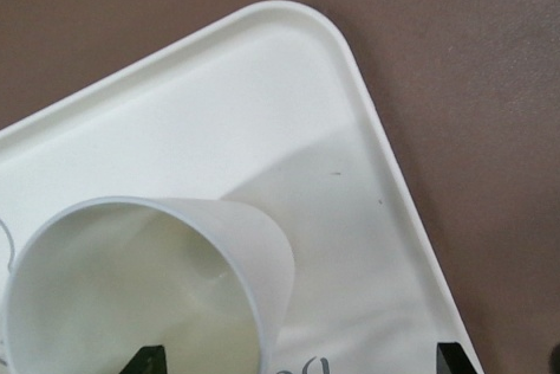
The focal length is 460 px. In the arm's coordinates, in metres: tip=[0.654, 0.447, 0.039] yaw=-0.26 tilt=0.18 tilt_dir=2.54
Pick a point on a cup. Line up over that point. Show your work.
Cup: pixel (122, 273)
Where the gripper would land: (320, 315)
Gap right in the image ≈ -0.067 m
Gap up in the image ≈ 0.027 m
Image right, in the arm's axes = (cos(yaw), sin(yaw)) = (cos(-0.26), sin(-0.26)) = (0.966, -0.257)
Image up, in the arm's axes = (-sin(yaw), cos(yaw)) = (0.257, 0.966)
Move = gap right × image right + gap up × image up = -0.067 × (0.966, -0.257) + 0.027 × (0.257, 0.966) = (-0.058, 0.043) m
Goal = tip + move = (0.654, 0.447) + (-0.058, 0.043) = (0.596, 0.490) m
Distance to move = √((-0.058)² + 0.043²) = 0.072 m
Lined up before the move (within 0.02 m)? 0.072 ≥ 0.02, so no
